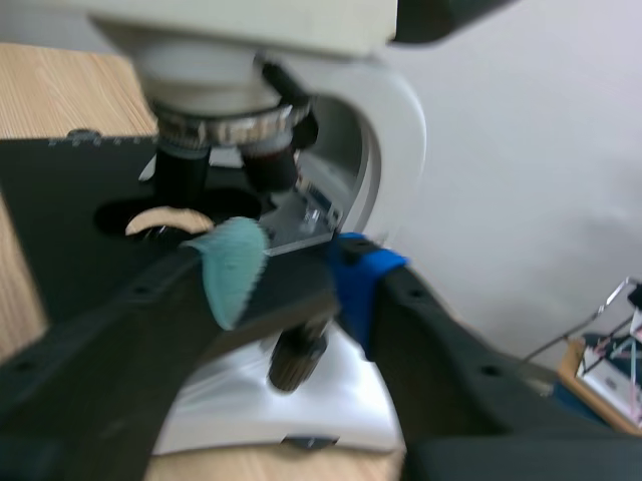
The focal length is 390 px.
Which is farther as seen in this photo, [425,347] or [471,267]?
[471,267]

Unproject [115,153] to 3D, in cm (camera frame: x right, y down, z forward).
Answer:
(-10.9, -4.4, 20.1)

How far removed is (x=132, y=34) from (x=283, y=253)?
0.366 ft

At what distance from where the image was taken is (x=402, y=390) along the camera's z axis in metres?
0.078

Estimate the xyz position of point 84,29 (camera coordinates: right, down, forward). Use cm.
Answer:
(-55.4, -47.8, 88.3)

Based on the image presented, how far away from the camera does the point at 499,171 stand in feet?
3.722

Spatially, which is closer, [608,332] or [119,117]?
[119,117]

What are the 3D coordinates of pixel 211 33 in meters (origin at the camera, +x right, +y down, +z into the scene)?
(-0.030, -0.052, 0.099)

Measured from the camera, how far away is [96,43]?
896 mm

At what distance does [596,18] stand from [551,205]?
48.9cm

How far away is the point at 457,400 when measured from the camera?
0.058 m

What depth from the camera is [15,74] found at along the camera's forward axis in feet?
1.859

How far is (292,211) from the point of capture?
0.216 meters

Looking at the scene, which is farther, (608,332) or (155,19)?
(608,332)

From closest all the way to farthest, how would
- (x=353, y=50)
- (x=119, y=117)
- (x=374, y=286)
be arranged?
(x=374, y=286), (x=353, y=50), (x=119, y=117)

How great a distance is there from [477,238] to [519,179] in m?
0.223

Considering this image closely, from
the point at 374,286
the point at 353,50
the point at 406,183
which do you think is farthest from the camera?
the point at 406,183

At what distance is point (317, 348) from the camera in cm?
21.8

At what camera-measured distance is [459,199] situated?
1199mm

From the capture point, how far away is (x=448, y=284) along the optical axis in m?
1.362

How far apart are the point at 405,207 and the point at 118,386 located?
201 mm

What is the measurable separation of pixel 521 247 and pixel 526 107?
43.6 centimetres

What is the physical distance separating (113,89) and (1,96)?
15.5 centimetres
